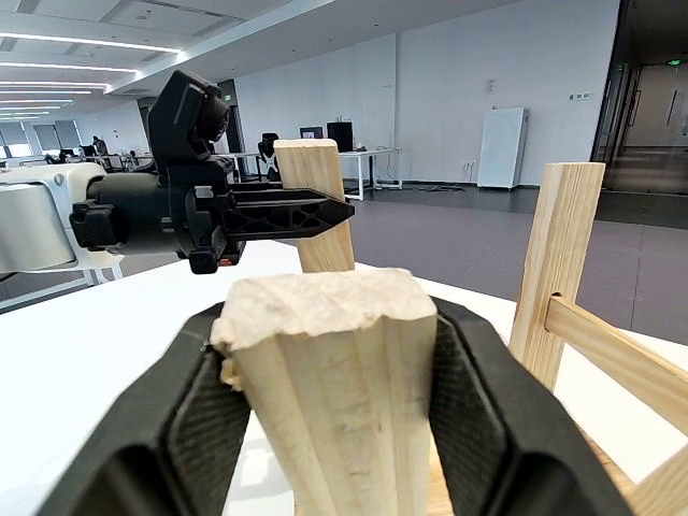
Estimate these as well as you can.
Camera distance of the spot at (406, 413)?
8.0 centimeters
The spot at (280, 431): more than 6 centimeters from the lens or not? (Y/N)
Y
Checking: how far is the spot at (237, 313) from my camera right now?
7.0 centimeters
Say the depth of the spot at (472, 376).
6.1 centimeters
